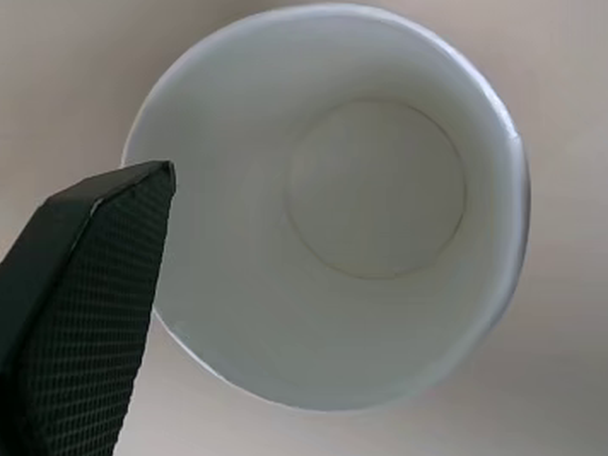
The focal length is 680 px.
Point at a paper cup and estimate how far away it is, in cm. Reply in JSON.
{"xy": [347, 236], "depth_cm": 21.4}
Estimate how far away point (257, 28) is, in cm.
12.9
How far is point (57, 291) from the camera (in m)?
0.06
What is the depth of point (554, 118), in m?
0.20
